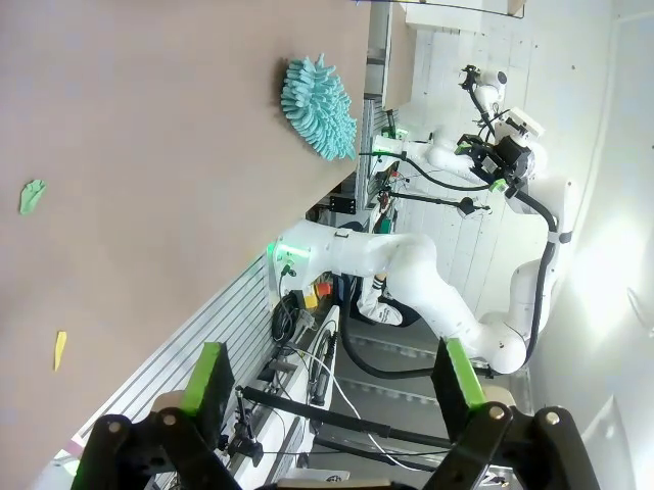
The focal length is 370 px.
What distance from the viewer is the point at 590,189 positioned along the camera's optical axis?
267.3cm

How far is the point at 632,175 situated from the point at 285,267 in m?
2.786

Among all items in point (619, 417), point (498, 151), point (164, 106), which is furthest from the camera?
point (619, 417)

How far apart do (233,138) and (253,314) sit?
567 millimetres

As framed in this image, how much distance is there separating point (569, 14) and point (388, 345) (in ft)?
10.875

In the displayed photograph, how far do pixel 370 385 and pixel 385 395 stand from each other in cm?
14.9

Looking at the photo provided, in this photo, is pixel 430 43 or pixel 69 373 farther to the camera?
pixel 430 43

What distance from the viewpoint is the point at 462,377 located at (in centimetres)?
11.2

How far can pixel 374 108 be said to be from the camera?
171.0cm

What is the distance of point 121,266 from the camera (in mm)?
275

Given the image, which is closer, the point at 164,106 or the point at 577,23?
the point at 164,106

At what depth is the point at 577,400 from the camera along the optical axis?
2.369 m

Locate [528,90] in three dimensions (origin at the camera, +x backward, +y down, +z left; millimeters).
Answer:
(-2537, -1316, -1658)

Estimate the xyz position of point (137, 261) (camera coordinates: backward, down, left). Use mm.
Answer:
(-293, 10, 164)

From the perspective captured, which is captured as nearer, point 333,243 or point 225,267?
point 225,267

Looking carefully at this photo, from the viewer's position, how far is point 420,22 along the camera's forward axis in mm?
1923

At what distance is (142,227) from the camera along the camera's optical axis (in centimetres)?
29.2

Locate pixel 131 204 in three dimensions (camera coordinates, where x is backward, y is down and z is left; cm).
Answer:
(-27.4, -3.8, 16.0)

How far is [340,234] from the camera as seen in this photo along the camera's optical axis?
0.910 m

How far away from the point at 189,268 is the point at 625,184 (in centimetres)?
311.8

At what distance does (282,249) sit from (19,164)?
746mm

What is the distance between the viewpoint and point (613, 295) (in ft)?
7.289

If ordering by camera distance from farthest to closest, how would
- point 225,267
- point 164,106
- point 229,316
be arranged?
point 229,316 > point 225,267 > point 164,106
